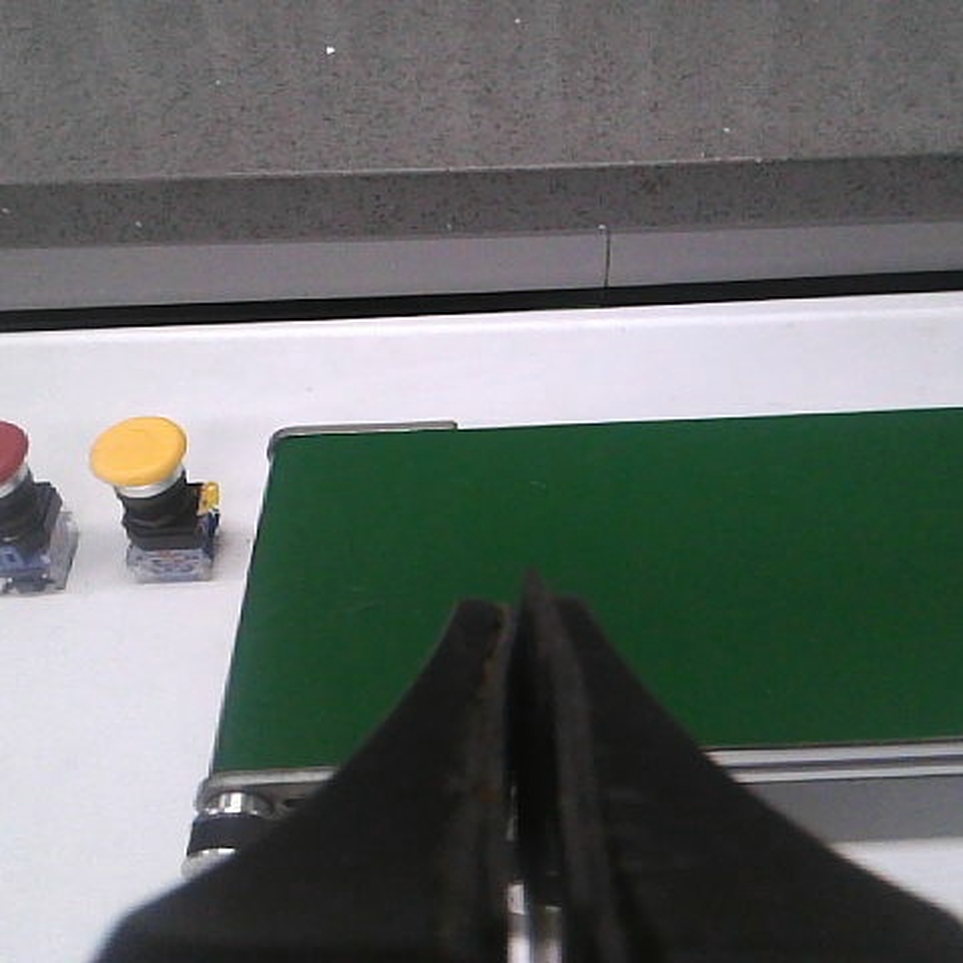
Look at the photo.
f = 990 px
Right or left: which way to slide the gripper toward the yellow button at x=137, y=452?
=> Hmm, left.
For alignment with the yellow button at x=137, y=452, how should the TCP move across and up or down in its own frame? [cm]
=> You'd move 14.9 cm to the left and 7.3 cm down.
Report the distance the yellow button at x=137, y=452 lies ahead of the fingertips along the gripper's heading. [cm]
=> Approximately 27.9 cm.
